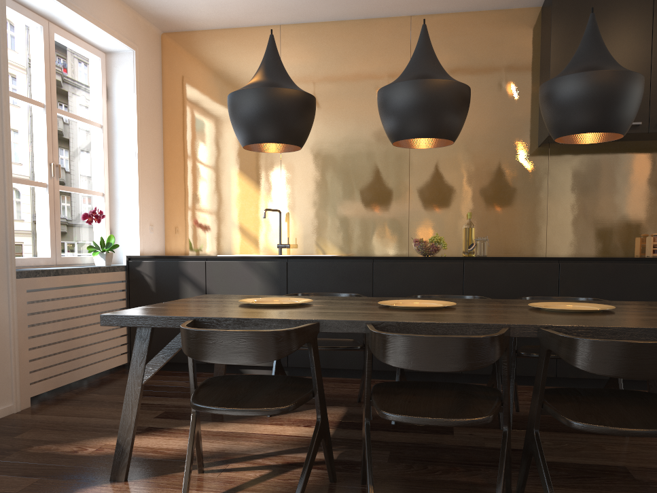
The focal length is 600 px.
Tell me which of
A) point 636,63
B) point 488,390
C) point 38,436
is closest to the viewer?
point 488,390

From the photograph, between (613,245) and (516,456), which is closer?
(516,456)

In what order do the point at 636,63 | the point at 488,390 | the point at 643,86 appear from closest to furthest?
the point at 488,390
the point at 643,86
the point at 636,63

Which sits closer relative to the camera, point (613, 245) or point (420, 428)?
point (420, 428)

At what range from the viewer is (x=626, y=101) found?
242 cm

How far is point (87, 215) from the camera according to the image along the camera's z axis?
14.1 feet

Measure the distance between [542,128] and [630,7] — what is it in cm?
93

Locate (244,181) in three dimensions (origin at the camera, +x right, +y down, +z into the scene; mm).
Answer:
(-718, -552, 5183)

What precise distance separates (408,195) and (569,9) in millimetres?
1705

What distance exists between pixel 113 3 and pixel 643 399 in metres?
4.35

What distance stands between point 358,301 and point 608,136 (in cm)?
136

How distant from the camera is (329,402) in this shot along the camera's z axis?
3.62 m

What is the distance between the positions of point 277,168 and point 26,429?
284 cm

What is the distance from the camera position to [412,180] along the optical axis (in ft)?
16.1

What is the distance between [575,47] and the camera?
13.9ft

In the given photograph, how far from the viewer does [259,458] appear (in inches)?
104

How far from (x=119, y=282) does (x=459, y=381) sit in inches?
109

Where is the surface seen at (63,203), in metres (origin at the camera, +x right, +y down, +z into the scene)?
(-20.64, -3.30, 47.34)

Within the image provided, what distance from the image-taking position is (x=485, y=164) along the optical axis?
4805mm

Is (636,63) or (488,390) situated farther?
(636,63)

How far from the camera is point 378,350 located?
6.45 feet

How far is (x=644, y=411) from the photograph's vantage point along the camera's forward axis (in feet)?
6.51

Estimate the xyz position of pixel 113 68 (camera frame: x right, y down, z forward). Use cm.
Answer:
(-171, -140, 490)
